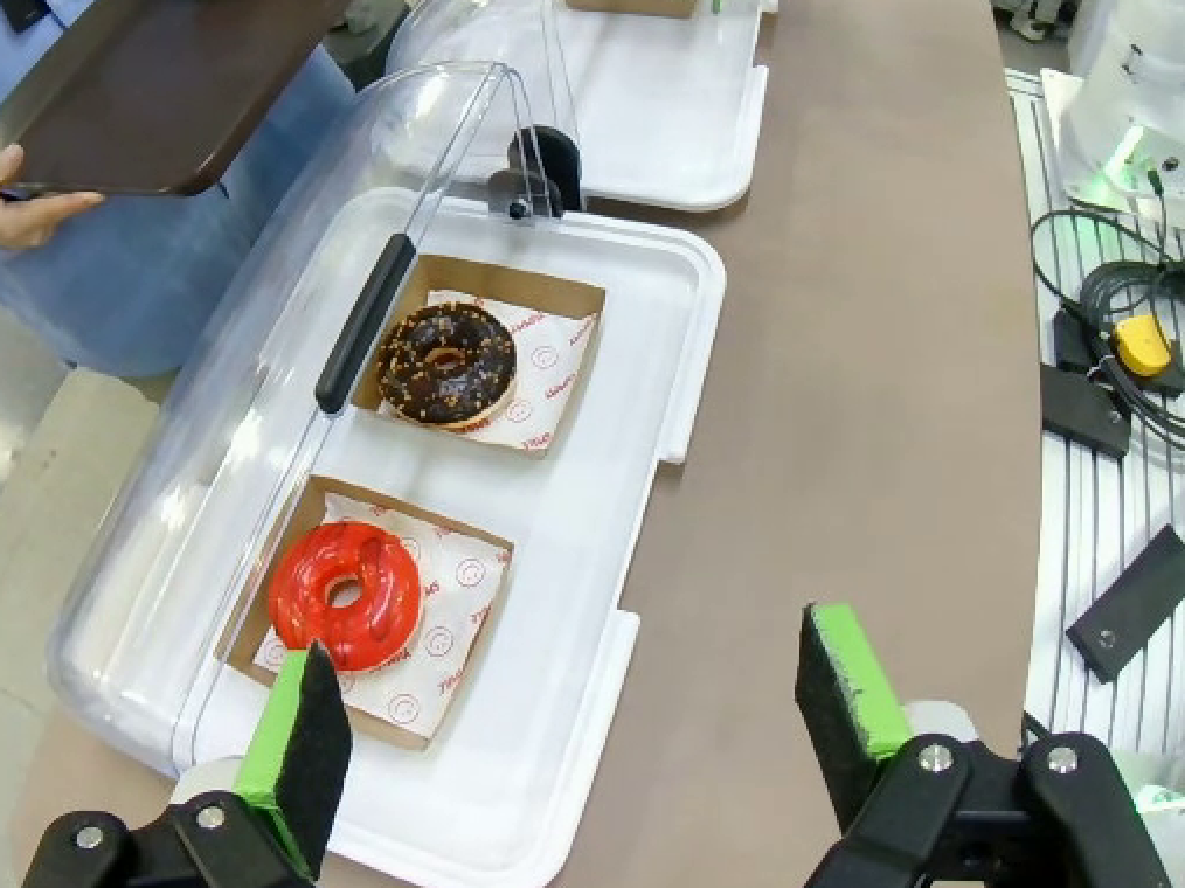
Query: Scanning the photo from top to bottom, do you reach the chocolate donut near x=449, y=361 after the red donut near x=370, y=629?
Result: No.
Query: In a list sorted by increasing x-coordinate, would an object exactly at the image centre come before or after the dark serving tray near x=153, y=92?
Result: After.
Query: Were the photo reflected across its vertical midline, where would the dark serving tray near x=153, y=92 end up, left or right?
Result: Right.
